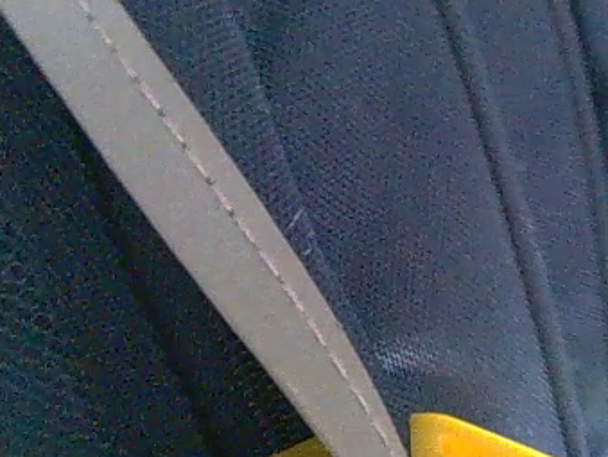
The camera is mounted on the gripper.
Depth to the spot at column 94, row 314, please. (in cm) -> 9.1 centimetres
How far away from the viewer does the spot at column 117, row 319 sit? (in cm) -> 9.2 centimetres
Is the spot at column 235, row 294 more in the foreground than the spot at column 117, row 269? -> Yes
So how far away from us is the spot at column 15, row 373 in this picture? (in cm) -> 9.0 centimetres
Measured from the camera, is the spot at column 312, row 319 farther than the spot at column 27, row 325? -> No
